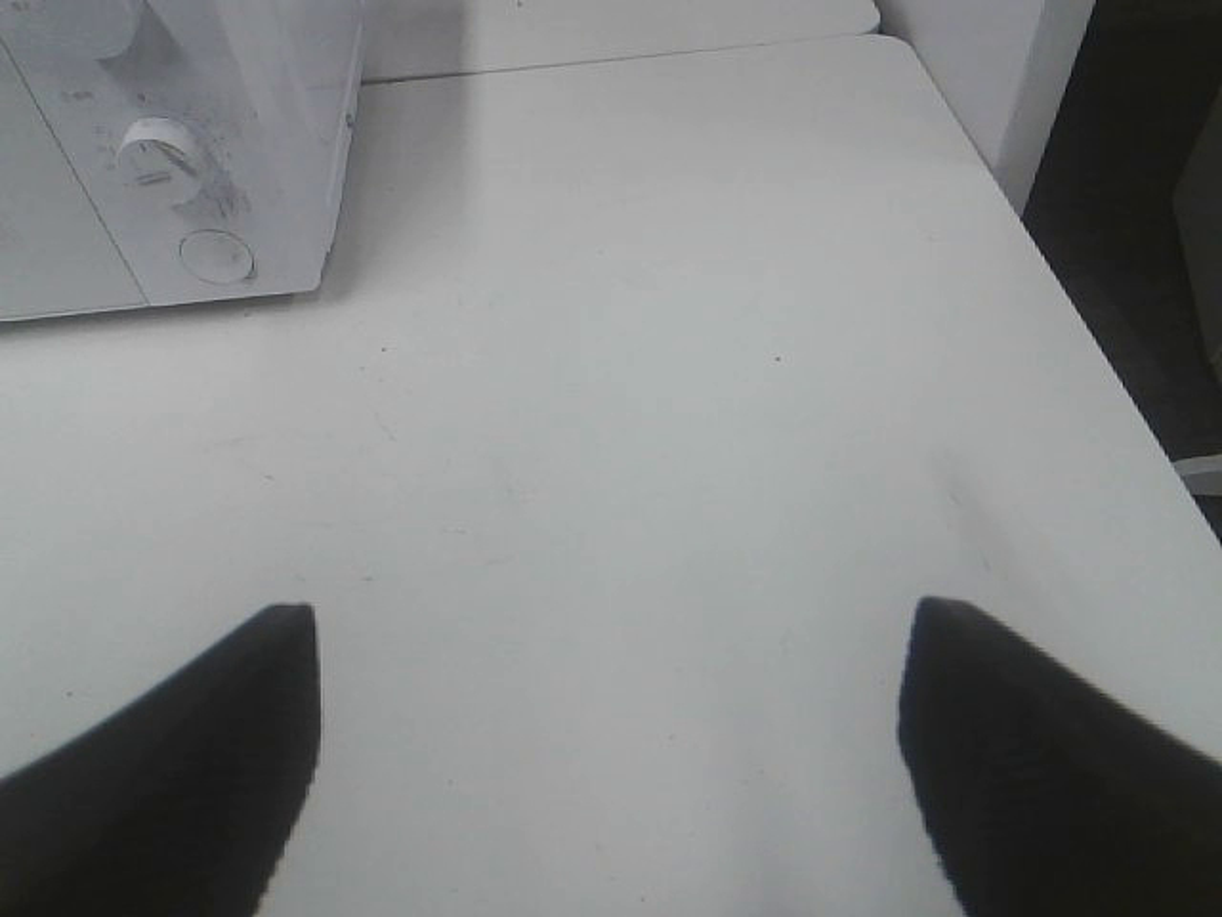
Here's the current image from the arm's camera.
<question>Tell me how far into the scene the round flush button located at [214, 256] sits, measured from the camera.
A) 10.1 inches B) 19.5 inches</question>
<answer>B) 19.5 inches</answer>
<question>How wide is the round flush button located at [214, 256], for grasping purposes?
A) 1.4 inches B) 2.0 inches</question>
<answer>A) 1.4 inches</answer>
